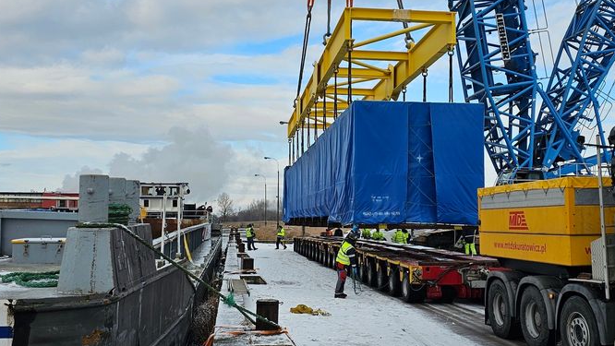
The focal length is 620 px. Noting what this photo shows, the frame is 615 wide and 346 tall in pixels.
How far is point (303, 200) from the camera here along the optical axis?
22280 millimetres

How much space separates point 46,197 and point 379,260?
9.77 metres

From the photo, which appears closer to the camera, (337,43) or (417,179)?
(417,179)

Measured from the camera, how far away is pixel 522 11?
2590 cm

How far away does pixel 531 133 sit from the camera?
86.1 feet

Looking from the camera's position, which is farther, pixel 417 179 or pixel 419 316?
pixel 417 179

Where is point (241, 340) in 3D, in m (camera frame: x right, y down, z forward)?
(-0.77, 1.98, 7.42)

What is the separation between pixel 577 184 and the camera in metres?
6.95

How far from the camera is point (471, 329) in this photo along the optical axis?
9.54m

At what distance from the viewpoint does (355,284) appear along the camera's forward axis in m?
15.5

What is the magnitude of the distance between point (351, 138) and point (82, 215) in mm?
8073

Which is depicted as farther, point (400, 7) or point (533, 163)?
point (533, 163)

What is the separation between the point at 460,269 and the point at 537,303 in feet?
14.4

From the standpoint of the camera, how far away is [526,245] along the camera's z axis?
802 cm

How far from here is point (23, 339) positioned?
471 centimetres

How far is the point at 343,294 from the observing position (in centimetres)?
1318

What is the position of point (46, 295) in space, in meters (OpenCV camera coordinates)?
(-2.03, 0.96, 4.95)

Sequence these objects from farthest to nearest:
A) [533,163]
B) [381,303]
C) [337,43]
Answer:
[533,163] → [337,43] → [381,303]

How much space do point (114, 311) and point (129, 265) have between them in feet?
2.47

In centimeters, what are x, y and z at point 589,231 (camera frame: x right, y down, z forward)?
(321, 66, 693)

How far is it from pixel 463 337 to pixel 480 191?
226 centimetres

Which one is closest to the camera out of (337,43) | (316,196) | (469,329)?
(469,329)

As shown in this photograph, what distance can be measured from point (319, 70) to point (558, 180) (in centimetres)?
1226
